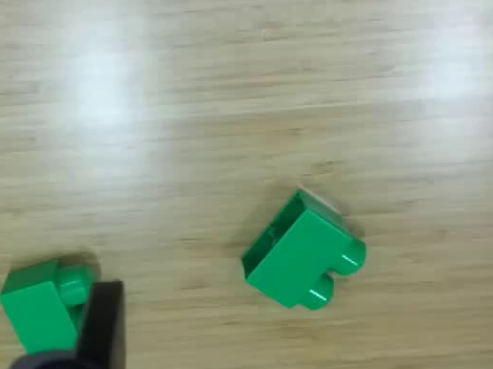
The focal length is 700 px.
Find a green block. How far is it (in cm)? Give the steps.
Pixel: (305, 247)
Opposite edges: (271, 297), (339, 216)
Span in the image = √((339 − 271)² + (297 − 216)²) = 106 px
Actual span ≈ 6.8 cm
Depth = focal length × actual span ÷ span in the image = 700 × 6.8 ÷ 106 = 44.9 cm
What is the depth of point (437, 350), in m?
0.508
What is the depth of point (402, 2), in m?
0.402
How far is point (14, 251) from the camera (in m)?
0.476
